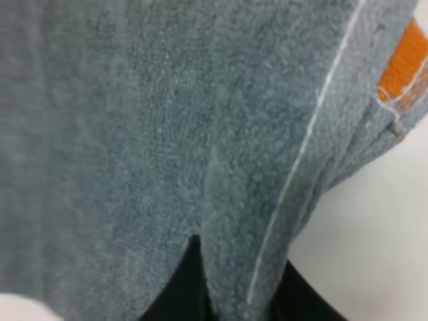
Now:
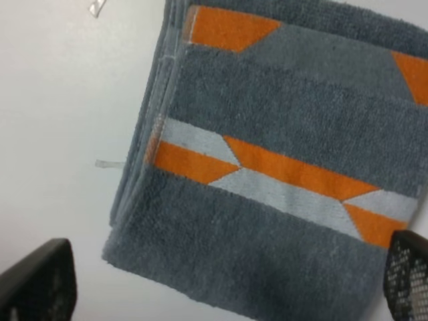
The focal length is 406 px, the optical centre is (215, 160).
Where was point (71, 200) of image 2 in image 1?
out of view
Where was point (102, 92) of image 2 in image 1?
out of view
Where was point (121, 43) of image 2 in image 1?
out of view
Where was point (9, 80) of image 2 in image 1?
out of view
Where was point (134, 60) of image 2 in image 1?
out of view
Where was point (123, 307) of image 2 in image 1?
out of view
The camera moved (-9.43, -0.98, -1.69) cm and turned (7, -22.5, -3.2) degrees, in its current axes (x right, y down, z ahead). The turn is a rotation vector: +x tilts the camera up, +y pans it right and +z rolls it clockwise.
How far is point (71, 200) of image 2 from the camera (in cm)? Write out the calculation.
Match in image 1: out of view, so can't triangulate
Depth by eye ≈ 27.7 cm
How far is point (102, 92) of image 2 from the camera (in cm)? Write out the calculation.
Match in image 1: out of view, so can't triangulate
Depth by eye ≈ 26.8 cm
